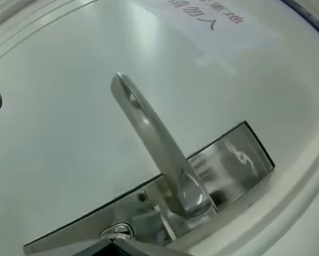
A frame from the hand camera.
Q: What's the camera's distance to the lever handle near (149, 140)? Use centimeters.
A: About 12.0 cm.
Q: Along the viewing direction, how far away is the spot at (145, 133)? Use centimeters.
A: The spot at (145, 133) sits about 12.1 cm away.
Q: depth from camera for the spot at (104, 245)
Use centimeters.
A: The spot at (104, 245) sits about 7.8 cm away.
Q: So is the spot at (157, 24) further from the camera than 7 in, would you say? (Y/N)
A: Y.
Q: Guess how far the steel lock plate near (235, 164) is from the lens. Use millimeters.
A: It's about 177 mm away.
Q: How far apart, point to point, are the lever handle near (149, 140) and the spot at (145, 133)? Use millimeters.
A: They're about 7 mm apart.
